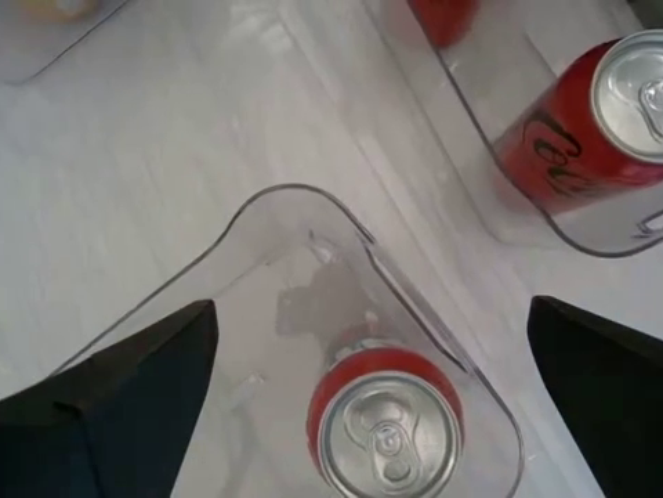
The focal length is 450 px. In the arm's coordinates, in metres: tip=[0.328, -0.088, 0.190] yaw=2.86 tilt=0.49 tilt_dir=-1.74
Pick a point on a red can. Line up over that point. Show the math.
Red can: at (387, 423)
Spot straight below the gripper: (367, 313)
Error right in the picture ≈ 0.006 m
Error up in the picture ≈ -0.040 m
Picture right, in the arm's axes = (cos(yaw), sin(yaw)) = (cos(2.86), sin(2.86)) = (-0.961, 0.278)
Picture up, in the arm's axes = (-sin(yaw), cos(yaw)) = (-0.278, -0.961)
Move = error right · picture right + error up · picture up = 0.006 · (-0.961, 0.278) + (-0.040) · (-0.278, -0.961) = (0.005, 0.040) m
New position = tip + move = (0.328, -0.088) + (0.005, 0.040) = (0.333, -0.048) m
Distance to move = √(0.005² + 0.040²) = 0.040 m
Lined up to begin with (within 0.02 m)? 0.040 ≥ 0.02, so no
